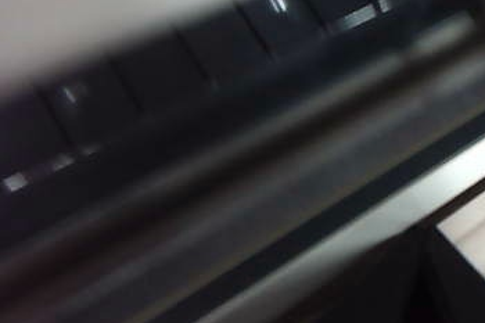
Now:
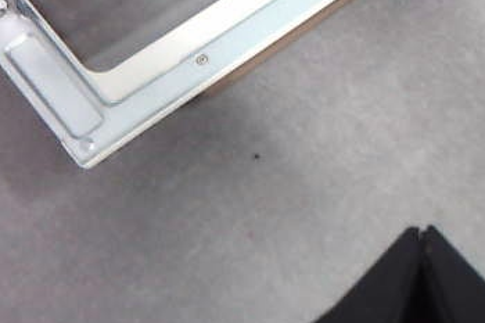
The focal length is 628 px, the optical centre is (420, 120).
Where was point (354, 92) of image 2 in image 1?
out of view
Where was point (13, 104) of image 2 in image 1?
out of view
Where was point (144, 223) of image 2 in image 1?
out of view
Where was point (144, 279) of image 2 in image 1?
out of view
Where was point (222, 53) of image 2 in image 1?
out of view
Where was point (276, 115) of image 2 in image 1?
out of view
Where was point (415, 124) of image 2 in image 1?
out of view
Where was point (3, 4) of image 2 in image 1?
out of view
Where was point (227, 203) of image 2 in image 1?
out of view
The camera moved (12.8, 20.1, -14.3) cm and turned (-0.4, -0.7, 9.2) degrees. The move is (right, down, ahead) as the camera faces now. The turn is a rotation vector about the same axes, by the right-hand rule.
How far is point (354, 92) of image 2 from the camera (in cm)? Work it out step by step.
In image 1: out of view, so can't triangulate
Depth by eye ~ 41.9 cm
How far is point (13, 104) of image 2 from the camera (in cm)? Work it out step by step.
In image 1: out of view, so can't triangulate
Depth by eye ~ 38.3 cm
